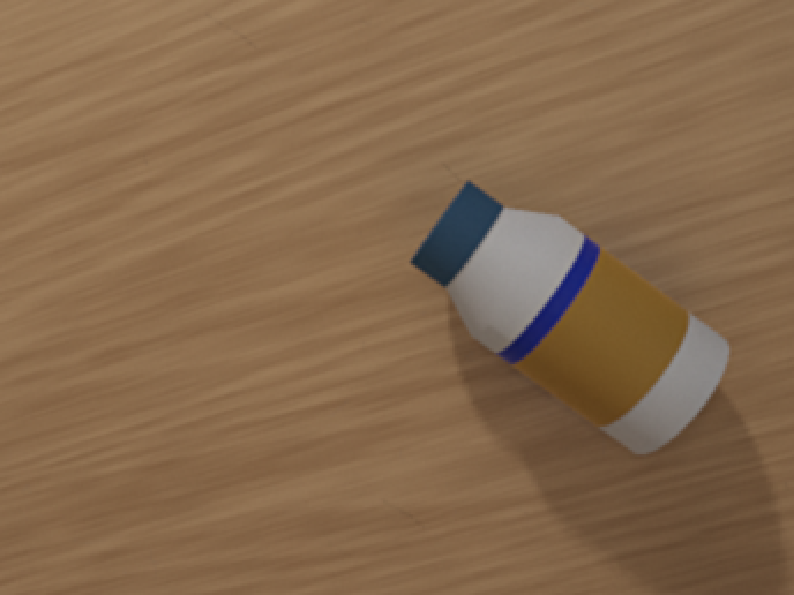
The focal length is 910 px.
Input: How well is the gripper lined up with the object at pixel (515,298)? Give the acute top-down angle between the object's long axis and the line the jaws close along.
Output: 36 deg
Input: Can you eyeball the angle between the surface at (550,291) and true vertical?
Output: 77 deg
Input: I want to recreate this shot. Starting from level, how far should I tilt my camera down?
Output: 78 deg
